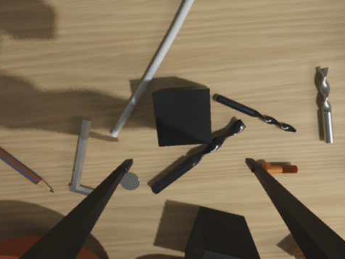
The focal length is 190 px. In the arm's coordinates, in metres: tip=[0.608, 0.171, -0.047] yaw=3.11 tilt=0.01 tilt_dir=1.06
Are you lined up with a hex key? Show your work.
Hex key: at (81, 159)
Spot straight below the gripper: (189, 145)
Error right in the image ≈ -0.106 m
Error up in the image ≈ -0.011 m
Image right, in the arm's axes = (cos(yaw), sin(yaw)) = (cos(3.11), sin(3.11)) = (-1.000, 0.032)
Image up, in the arm's axes = (-sin(yaw), cos(yaw)) = (-0.032, -1.000)
Move = error right * image right + error up * image up = -0.106 * (-1.000, 0.032) + (-0.011) * (-0.032, -1.000) = (0.106, 0.008) m
Target = tip + move = (0.608, 0.171) + (0.106, 0.008) = (0.714, 0.179) m
Distance to move = sqrt(0.106^2 + 0.008^2) = 0.106 m
Lined up (within 0.02 m)? 0.106 >= 0.02, so no
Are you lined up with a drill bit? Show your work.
Drill bit: at (196, 158)
Spot straight below the gripper: (189, 145)
Error right in the image ≈ 0.006 m
Error up in the image ≈ -0.011 m
Image right, in the arm's axes = (cos(yaw), sin(yaw)) = (cos(3.11), sin(3.11)) = (-1.000, 0.032)
Image up, in the arm's axes = (-sin(yaw), cos(yaw)) = (-0.032, -1.000)
Move = error right * image right + error up * image up = 0.006 * (-1.000, 0.032) + (-0.011) * (-0.032, -1.000) = (-0.006, 0.011) m
Target = tip + move = (0.608, 0.171) + (-0.006, 0.011) = (0.602, 0.182) m
Distance to move = sqrt((-0.006)^2 + 0.011^2) = 0.013 m
Lined up (within 0.02 m)? 0.013 < 0.02, so yes
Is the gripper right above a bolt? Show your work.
Bolt: at (280, 168)
Spot straight below the gripper: (189, 145)
Error right in the image ≈ 0.087 m
Error up in the image ≈ -0.022 m
Image right, in the arm's axes = (cos(yaw), sin(yaw)) = (cos(3.11), sin(3.11)) = (-1.000, 0.032)
Image up, in the arm's axes = (-sin(yaw), cos(yaw)) = (-0.032, -1.000)
Move = error right * image right + error up * image up = 0.087 * (-1.000, 0.032) + (-0.022) * (-0.032, -1.000) = (-0.086, 0.025) m
Target = tip + move = (0.608, 0.171) + (-0.086, 0.025) = (0.522, 0.196) m
Distance to move = sqrt((-0.086)^2 + 0.025^2) = 0.090 m
Lined up (within 0.02 m)? 0.090 >= 0.02, so no
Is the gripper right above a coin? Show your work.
Coin: at (130, 181)
Spot straight below the gripper: (189, 145)
Error right in the image ≈ -0.062 m
Error up in the image ≈ -0.040 m
Image right, in the arm's axes = (cos(yaw), sin(yaw)) = (cos(3.11), sin(3.11)) = (-1.000, 0.032)
Image up, in the arm's axes = (-sin(yaw), cos(yaw)) = (-0.032, -1.000)
Move = error right * image right + error up * image up = -0.062 * (-1.000, 0.032) + (-0.040) * (-0.032, -1.000) = (0.063, 0.038) m
Target = tip + move = (0.608, 0.171) + (0.063, 0.038) = (0.671, 0.209) m
Distance to move = sqrt(0.063^2 + 0.038^2) = 0.074 m
Lined up (within 0.02 m)? 0.074 >= 0.02, so no
